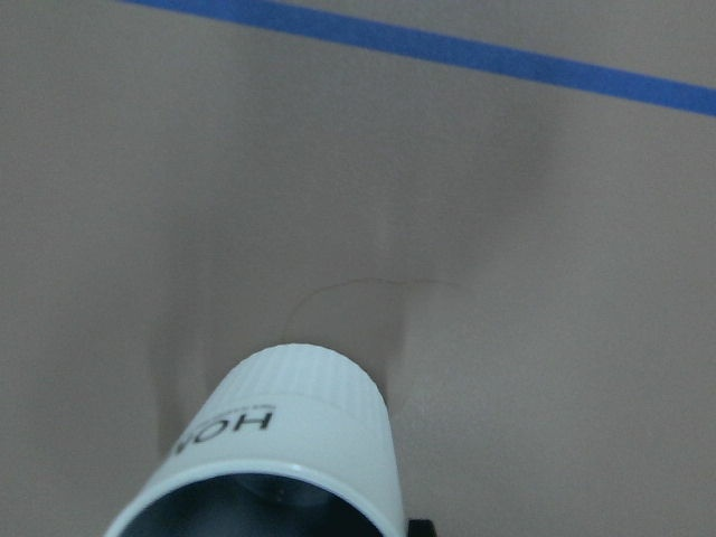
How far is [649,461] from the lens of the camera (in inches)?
9.39

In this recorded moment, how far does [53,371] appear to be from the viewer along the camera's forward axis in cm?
22.5

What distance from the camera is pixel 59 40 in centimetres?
20.3

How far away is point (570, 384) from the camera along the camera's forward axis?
0.23 m

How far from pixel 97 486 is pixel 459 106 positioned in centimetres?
23.1

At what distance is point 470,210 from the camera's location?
21.7 centimetres

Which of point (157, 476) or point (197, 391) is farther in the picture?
point (197, 391)

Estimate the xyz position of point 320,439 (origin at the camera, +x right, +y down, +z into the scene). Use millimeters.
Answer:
(-11, 49, 148)

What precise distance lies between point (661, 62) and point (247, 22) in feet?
0.55

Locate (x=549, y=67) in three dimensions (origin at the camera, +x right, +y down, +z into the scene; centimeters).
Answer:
(7.7, -8.0, 20.9)

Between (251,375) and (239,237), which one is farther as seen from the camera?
(239,237)

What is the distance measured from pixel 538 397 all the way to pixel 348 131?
5.65 inches

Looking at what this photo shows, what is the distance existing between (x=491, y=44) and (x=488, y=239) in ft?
0.26

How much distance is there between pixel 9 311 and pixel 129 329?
51mm

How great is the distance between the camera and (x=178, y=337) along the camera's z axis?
8.79 inches

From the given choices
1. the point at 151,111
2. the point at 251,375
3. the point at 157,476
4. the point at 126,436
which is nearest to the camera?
the point at 157,476

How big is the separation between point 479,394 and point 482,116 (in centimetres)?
12.0

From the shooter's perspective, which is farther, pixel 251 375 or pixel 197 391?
pixel 197 391

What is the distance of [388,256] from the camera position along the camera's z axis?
22.0 centimetres

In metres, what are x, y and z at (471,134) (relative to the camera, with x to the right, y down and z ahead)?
(0.046, -0.054, 0.212)

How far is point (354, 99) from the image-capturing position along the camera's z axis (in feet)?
0.69

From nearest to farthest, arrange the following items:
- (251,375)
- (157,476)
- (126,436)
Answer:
(157,476), (251,375), (126,436)

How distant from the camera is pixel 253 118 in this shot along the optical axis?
0.687 ft
